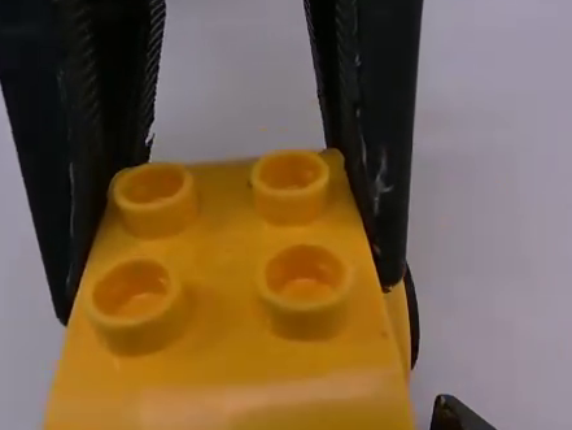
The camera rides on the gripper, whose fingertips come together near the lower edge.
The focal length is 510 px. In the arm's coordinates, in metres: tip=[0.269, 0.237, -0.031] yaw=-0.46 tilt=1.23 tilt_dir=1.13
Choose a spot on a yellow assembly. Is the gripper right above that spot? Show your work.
Yellow assembly: at (227, 391)
Where the gripper would land: (272, 428)
Offset right in the image ≈ -0.003 m
Offset up in the image ≈ -0.015 m (measured in the arm's xy plane; from this camera angle, the point appears above the landing spot)
Image right, in the arm's axes = (cos(yaw), sin(yaw)) = (cos(-0.46), sin(-0.46)) = (0.896, -0.444)
Image up, in the arm's axes = (-sin(yaw), cos(yaw)) = (0.444, 0.896)
Move = offset right × image right + offset up × image up = -0.003 × (0.896, -0.444) + (-0.015) × (0.444, 0.896) = (-0.009, -0.012) m
Target = tip + move = (0.269, 0.237) + (-0.009, -0.012) = (0.260, 0.225) m
Distance to move = √((-0.009)² + (-0.012)²) = 0.015 m
Lined up (within 0.02 m)? 0.015 < 0.02, so yes
